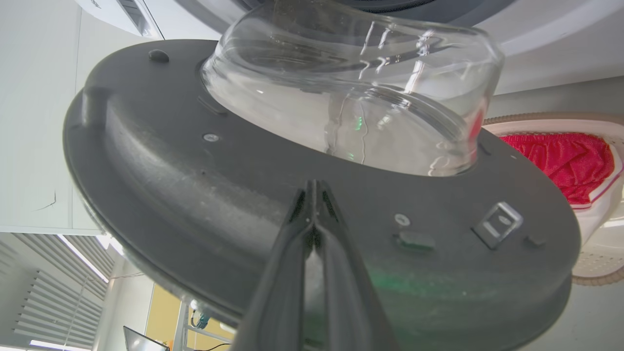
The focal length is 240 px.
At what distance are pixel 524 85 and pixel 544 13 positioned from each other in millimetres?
222

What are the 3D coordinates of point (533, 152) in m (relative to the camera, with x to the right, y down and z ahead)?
(0.397, -0.036, 0.413)

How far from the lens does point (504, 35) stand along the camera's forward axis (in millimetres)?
308

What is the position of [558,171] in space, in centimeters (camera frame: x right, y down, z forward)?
(42.3, -0.3, 39.1)

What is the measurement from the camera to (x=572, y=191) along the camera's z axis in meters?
0.377

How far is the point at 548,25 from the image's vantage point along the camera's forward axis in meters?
0.269

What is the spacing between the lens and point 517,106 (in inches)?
18.47

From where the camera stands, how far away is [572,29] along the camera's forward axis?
0.258 m

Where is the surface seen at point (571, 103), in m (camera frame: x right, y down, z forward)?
(0.465, -0.124, 0.404)

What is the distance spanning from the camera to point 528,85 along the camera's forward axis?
43.2 cm

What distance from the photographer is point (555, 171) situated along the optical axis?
39.3 centimetres

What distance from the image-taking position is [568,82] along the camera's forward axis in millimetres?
397

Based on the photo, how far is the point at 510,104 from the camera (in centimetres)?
48.0

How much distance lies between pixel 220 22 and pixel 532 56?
47.1 cm

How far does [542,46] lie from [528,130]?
6.80 inches
